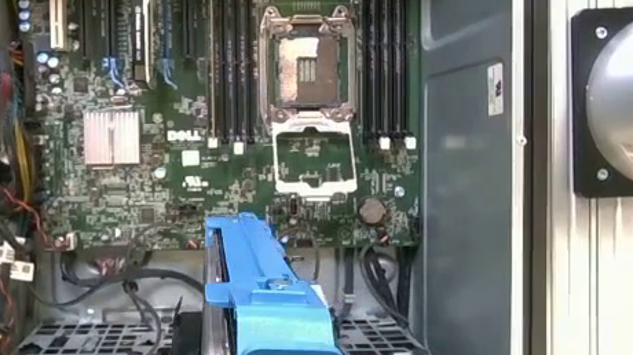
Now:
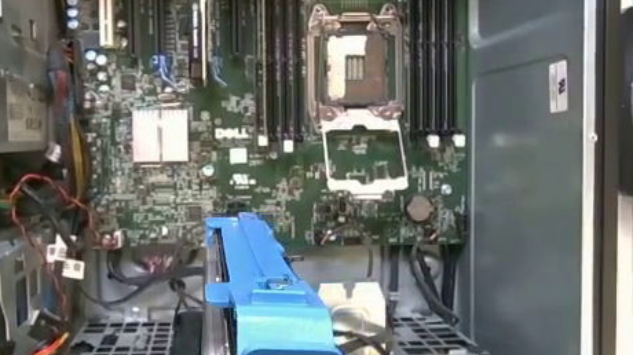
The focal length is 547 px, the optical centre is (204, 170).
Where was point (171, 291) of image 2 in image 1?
[124, 292]
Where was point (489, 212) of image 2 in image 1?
[440, 214]
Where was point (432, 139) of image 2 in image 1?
[384, 141]
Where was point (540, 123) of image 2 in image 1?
[481, 125]
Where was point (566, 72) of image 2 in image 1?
[501, 75]
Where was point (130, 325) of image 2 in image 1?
[83, 327]
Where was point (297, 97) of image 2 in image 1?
[249, 99]
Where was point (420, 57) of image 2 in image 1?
[372, 58]
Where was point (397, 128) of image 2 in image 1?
[348, 130]
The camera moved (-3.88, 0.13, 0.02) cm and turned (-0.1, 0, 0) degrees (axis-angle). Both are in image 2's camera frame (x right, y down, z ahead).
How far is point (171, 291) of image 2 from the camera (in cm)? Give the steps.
Same point in image 1: (124, 292)
Lens distortion: small
With the camera's turn undone = (124, 292) rotated by (0.1, 0, 0) degrees = (124, 291)
Shift in x = 124 − 171 = -47 px
Pixels from centre = 124 − 204 = -80 px
Depth = (focal length × move right − pixels from centre × move ahead) / shift = (547 × (-3.88) − (-80) × 0.02) / (-47) = (-2122.36 − (-1.6)) / (-47) = -2120.76 / (-47) = 45.1 cm
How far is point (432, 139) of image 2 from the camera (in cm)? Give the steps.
Same point in image 1: (384, 141)
Lens distortion: small
With the camera's turn undone = (384, 141) rotated by (0.1, 0, 0) degrees = (384, 140)
Shift in x = 384 − 432 = -48 px
Pixels from centre = 384 − 204 = 180 px
Depth = (focal length × move right − pixels from centre × move ahead) / shift = (547 × (-3.88) − 180 × 0.02) / (-48) = (-2122.36 − 3.6) / (-48) = -2125.96 / (-48) = 44.3 cm
